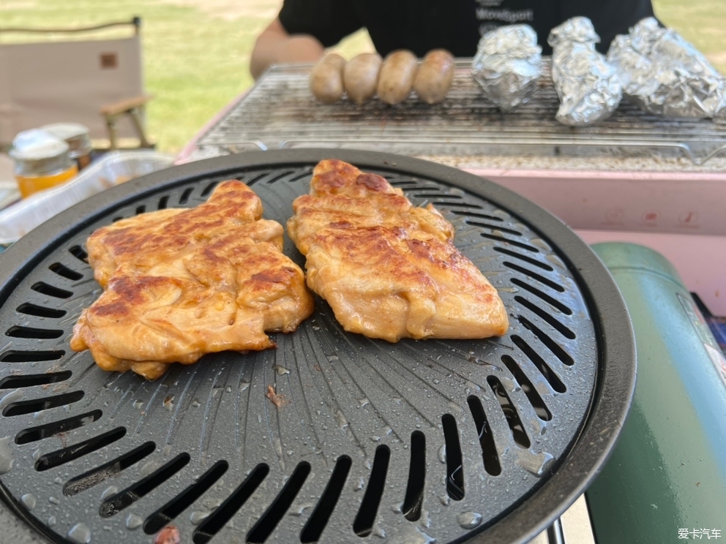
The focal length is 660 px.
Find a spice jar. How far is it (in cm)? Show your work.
Pixel: (40, 161)
Edge pixels: (15, 137), (63, 182)
Size in pixels = sqrt((63 - 15)**2 + (182 - 137)**2) = 66 px
Physical size ~ 6.7 cm
Depth = focal length * physical size / size in pixels = 660 * 6.7 / 66 = 67.0 cm
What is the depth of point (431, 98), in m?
0.75
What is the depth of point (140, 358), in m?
0.38
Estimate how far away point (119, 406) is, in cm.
37.9
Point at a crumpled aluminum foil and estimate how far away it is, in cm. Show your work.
Pixel: (582, 74)
Edge pixels: (569, 20), (593, 122)
Size in pixels = sqrt((593 - 569)**2 + (122 - 20)**2) = 105 px
Physical size ~ 11.0 cm
Depth = focal length * physical size / size in pixels = 660 * 11.0 / 105 = 69.1 cm
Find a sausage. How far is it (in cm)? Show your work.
Pixel: (435, 76)
Edge pixels: (427, 103), (443, 49)
Size in pixels = sqrt((443 - 427)**2 + (103 - 49)**2) = 56 px
Physical size ~ 6.5 cm
Depth = focal length * physical size / size in pixels = 660 * 6.5 / 56 = 76.6 cm
